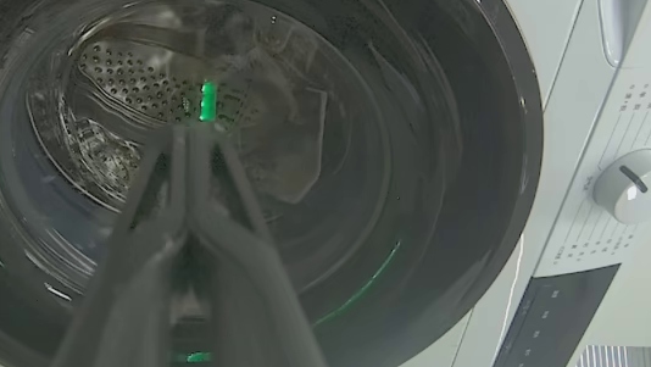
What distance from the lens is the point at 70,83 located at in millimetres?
436

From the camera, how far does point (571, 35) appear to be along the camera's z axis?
41.4cm

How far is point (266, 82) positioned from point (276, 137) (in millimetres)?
54

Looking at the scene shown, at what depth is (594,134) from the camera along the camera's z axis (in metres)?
0.475

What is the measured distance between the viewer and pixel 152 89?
0.445 meters

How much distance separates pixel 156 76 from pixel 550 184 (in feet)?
1.019

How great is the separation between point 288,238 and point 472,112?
0.194m

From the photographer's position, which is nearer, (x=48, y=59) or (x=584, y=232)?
(x=48, y=59)

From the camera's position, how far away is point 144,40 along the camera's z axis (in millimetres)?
412

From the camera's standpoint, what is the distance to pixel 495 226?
463mm

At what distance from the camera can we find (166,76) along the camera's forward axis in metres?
0.437

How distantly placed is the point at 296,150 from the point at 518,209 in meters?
0.162

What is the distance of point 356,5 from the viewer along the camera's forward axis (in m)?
0.364

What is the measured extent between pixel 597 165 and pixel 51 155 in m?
0.431

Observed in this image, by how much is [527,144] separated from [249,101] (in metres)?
0.193

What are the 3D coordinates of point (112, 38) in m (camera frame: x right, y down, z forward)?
(-0.153, -0.105, 0.409)

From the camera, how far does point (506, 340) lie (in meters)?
0.628

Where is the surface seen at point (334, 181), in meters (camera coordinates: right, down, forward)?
(0.006, -0.003, 0.488)

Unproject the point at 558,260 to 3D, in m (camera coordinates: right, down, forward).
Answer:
(0.192, 0.062, 0.560)
